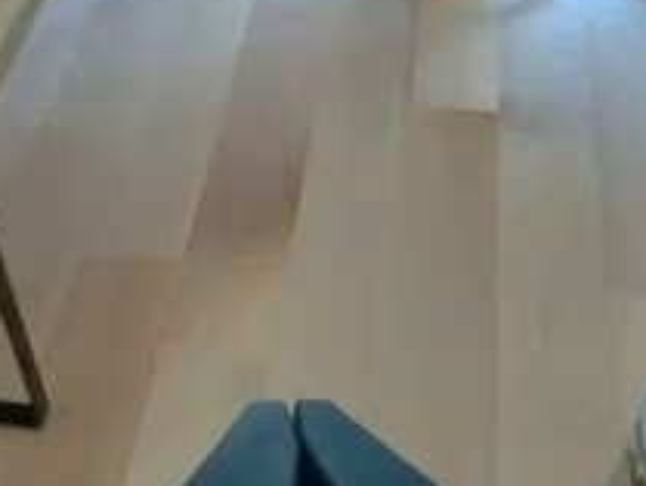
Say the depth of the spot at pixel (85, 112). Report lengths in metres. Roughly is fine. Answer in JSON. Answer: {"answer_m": 0.53}
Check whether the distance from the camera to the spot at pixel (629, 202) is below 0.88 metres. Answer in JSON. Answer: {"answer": true}
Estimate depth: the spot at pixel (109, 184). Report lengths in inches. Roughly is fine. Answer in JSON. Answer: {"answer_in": 19}
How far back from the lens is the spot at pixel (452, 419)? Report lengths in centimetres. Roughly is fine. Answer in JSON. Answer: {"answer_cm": 41}
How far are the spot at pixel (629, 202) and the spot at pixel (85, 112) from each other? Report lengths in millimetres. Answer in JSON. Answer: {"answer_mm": 276}
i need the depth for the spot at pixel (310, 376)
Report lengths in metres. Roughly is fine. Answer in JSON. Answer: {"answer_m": 0.42}
